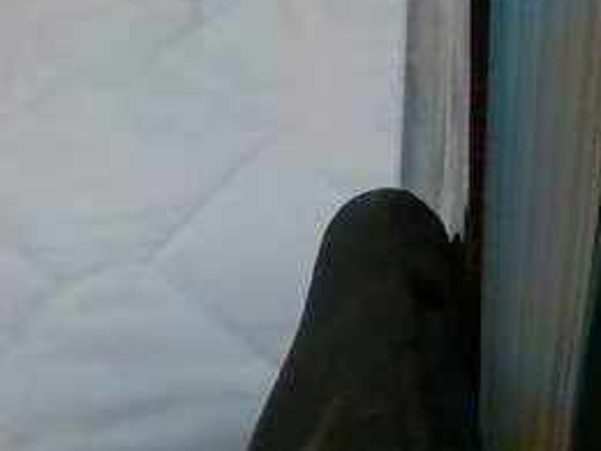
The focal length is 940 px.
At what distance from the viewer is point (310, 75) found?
1.376 ft

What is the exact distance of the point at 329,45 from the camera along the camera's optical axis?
17.06 inches

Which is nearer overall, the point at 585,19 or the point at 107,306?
the point at 585,19

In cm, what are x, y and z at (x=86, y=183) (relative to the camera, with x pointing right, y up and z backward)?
(-8.7, 1.7, -40.0)

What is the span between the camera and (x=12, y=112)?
17.47 inches

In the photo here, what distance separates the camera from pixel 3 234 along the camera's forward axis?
0.39 meters

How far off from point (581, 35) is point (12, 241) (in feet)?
1.16

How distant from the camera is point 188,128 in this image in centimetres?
41.2

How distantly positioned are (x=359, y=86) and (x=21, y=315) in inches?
6.41

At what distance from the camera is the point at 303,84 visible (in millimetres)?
416

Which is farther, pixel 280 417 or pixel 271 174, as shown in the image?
pixel 271 174

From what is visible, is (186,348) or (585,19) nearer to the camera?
(585,19)

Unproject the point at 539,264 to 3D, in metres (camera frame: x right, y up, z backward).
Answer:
(0.017, -0.003, -0.064)

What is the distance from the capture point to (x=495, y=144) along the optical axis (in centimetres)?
6.1

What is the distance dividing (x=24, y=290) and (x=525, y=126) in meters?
0.34

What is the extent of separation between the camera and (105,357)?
359mm

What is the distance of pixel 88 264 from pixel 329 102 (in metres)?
0.12

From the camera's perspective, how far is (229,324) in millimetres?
357

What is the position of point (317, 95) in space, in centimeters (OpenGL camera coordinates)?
(0.8, 5.6, -41.0)
